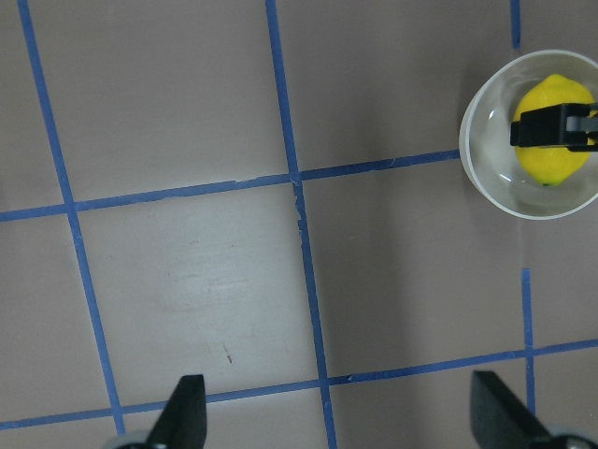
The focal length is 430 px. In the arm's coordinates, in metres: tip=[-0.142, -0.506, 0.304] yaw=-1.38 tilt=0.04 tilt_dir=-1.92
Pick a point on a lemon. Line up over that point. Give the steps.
Lemon: pixel (548, 166)
Where the gripper would land: (304, 240)
Offset right in the image ≈ 0.228 m
Offset up in the image ≈ 0.076 m
Image right, in the arm's axes = (cos(yaw), sin(yaw)) = (cos(-1.38), sin(-1.38)) = (0.190, -0.982)
Image up, in the arm's axes = (-sin(yaw), cos(yaw)) = (0.982, 0.190)
Move = offset right × image right + offset up × image up = 0.228 × (0.190, -0.982) + 0.076 × (0.982, 0.190) = (0.118, -0.209) m
New position = tip + move = (-0.142, -0.506) + (0.118, -0.209) = (-0.024, -0.715) m
Length of the move = √(0.118² + (-0.209)²) = 0.240 m
Lined up to begin with (within 0.02 m)? 0.240 ≥ 0.02, so no
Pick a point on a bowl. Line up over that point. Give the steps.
Bowl: pixel (492, 167)
Where the gripper would land: (304, 240)
Offset right in the image ≈ 0.202 m
Offset up in the image ≈ 0.075 m
Image right, in the arm's axes = (cos(yaw), sin(yaw)) = (cos(-1.38), sin(-1.38)) = (0.190, -0.982)
Image up, in the arm's axes = (-sin(yaw), cos(yaw)) = (0.982, 0.190)
Move = offset right × image right + offset up × image up = 0.202 × (0.190, -0.982) + 0.075 × (0.982, 0.190) = (0.112, -0.184) m
New position = tip + move = (-0.142, -0.506) + (0.112, -0.184) = (-0.030, -0.690) m
Length of the move = √(0.112² + (-0.184)²) = 0.215 m
Lined up to begin with (within 0.02 m)? 0.215 ≥ 0.02, so no
